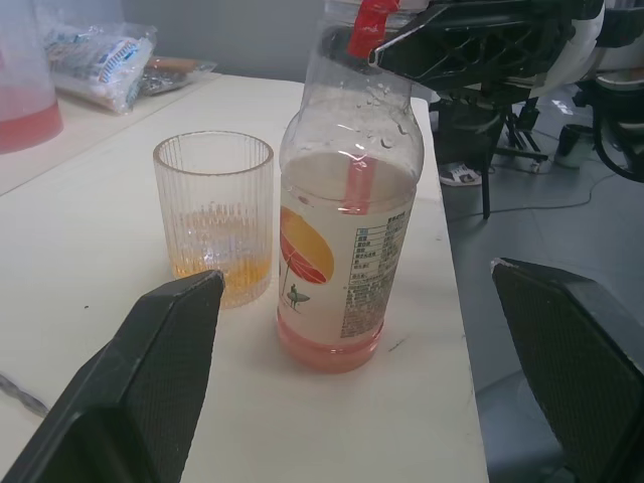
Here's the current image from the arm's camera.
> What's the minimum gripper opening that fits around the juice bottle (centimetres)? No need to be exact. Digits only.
6
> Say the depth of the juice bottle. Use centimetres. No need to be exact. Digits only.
18
